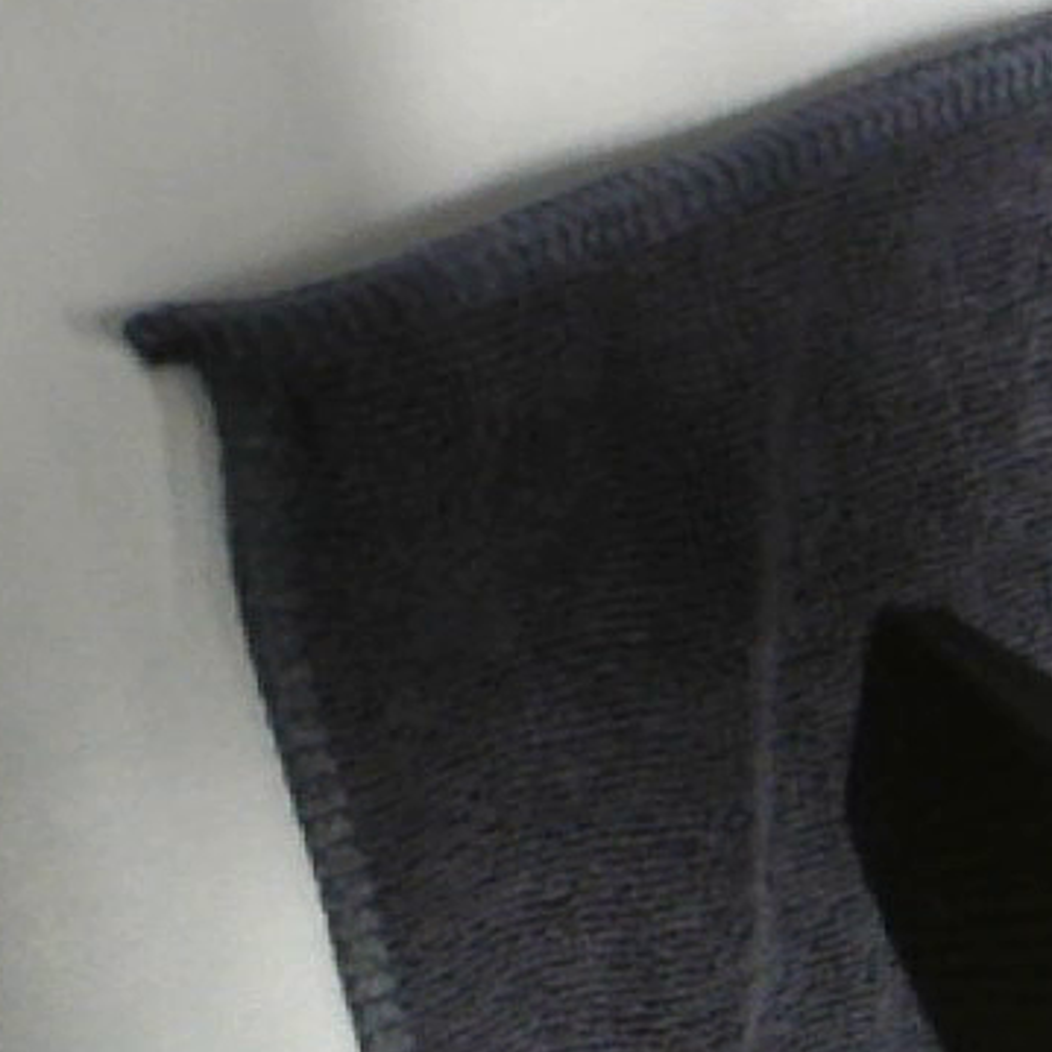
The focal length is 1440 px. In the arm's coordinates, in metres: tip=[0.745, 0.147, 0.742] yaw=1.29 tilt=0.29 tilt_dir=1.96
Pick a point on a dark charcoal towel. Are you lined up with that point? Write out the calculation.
Dark charcoal towel: at (590, 473)
Going straight down, the gripper lands at: (337, 657)
Offset right in the picture ~ 0.023 m
Offset up in the picture ~ 0.016 m
Picture right, in the arm's axes = (cos(yaw), sin(yaw)) = (cos(1.29), sin(1.29)) = (0.277, 0.961)
Picture up, in the arm's axes = (-sin(yaw), cos(yaw)) = (-0.961, 0.277)
Move = offset right * picture right + offset up * picture up = 0.023 * (0.277, 0.961) + 0.016 * (-0.961, 0.277) = (-0.009, 0.027) m
New position = tip + move = (0.745, 0.147) + (-0.009, 0.027) = (0.736, 0.174) m
Length of the move = sqrt((-0.009)**2 + 0.027**2) = 0.028 m
Lined up (within 0.02 m)? 0.028 >= 0.02, so no
